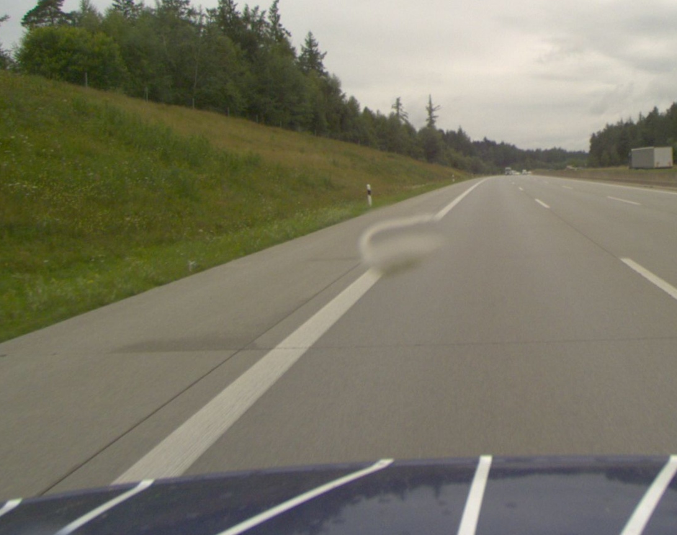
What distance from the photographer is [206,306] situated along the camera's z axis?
8193 mm

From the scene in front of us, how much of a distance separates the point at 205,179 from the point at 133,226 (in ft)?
29.3

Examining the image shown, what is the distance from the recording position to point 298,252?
12733 millimetres

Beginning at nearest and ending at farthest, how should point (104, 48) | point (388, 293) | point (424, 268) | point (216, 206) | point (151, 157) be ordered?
point (388, 293), point (424, 268), point (216, 206), point (151, 157), point (104, 48)

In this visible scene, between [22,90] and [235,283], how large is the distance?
20.2 m

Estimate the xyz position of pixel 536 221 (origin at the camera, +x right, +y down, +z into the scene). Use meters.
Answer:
(5.95, -1.30, 16.07)

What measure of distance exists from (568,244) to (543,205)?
38.5ft

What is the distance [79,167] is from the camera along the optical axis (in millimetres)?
20488

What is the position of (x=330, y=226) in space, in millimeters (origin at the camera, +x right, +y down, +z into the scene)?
(-58, -1258, 17382)

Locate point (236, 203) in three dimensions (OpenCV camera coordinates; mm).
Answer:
(-3642, -2620, 23660)

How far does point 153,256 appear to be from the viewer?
47.2 ft

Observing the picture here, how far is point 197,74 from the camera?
217ft

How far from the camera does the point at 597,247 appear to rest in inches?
413

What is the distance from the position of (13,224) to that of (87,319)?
7.33 meters

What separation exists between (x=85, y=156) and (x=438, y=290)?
17.6 meters

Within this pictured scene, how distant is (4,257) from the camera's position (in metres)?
12.8

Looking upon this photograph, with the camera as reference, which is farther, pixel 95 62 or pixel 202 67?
pixel 202 67

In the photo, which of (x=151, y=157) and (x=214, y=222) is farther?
(x=151, y=157)

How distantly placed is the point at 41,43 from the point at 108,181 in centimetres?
3136

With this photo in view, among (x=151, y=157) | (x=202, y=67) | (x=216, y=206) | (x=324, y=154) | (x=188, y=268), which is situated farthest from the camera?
(x=202, y=67)

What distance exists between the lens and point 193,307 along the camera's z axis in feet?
27.0

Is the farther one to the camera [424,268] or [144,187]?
[144,187]

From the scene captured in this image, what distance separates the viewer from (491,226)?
50.6 feet
